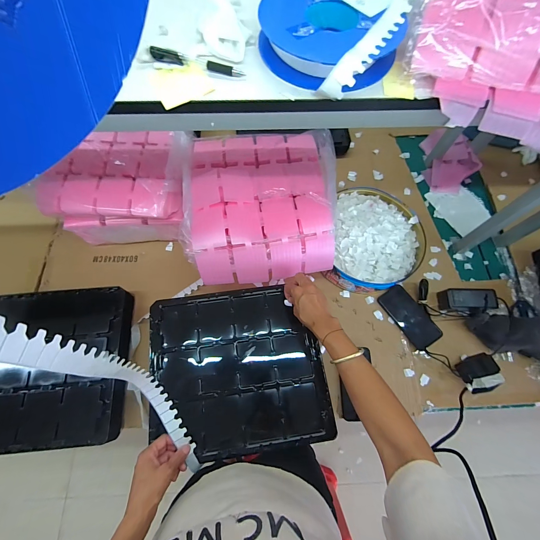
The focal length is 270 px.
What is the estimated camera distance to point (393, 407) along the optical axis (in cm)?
39.3

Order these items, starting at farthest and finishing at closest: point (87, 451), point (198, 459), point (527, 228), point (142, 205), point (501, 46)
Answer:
point (87, 451) > point (527, 228) > point (142, 205) > point (198, 459) > point (501, 46)

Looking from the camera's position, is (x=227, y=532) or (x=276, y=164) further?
(x=276, y=164)

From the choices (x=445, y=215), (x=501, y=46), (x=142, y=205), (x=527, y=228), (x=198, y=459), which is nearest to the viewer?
(x=501, y=46)

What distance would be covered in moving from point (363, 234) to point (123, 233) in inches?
25.46

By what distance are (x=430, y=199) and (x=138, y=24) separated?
96.4cm

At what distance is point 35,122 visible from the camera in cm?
11.7

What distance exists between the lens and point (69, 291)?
684 mm

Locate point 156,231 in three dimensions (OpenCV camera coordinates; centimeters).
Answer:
(-30.2, -10.2, 72.7)

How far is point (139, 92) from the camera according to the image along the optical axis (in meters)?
0.369

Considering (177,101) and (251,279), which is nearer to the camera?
(177,101)

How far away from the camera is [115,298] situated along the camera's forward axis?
2.198 feet

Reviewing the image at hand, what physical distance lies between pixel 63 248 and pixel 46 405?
1.385ft

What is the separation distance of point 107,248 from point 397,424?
31.99 inches

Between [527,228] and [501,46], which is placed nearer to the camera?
[501,46]

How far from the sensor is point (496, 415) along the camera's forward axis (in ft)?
4.316

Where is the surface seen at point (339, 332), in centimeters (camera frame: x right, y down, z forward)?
(13.1, 11.8, 51.1)

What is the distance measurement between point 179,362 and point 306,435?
0.308 metres

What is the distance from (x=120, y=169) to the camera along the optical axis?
0.664 metres

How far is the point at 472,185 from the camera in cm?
90.1

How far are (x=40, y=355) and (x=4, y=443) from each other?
21.75 inches

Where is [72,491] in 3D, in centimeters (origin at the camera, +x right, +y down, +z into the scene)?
(-84.8, 95.1, 116.9)

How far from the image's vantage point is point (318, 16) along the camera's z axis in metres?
0.384
